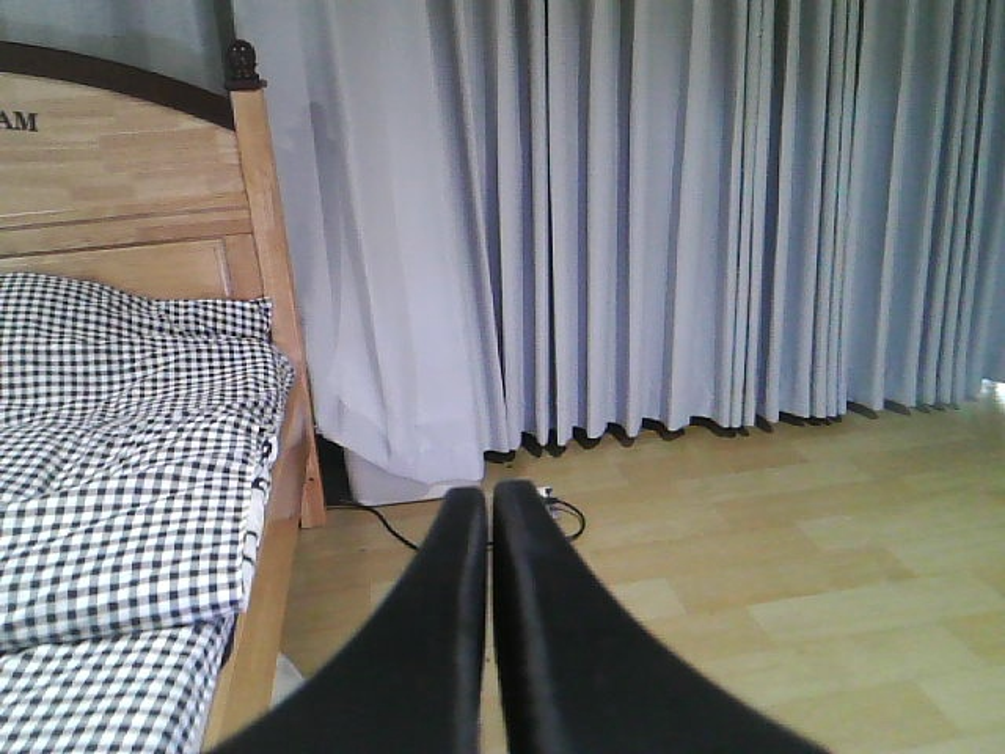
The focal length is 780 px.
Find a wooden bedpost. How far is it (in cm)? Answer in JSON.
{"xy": [245, 87], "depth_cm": 158.2}
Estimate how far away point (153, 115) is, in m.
1.593
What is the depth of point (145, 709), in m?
0.750
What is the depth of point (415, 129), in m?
1.796
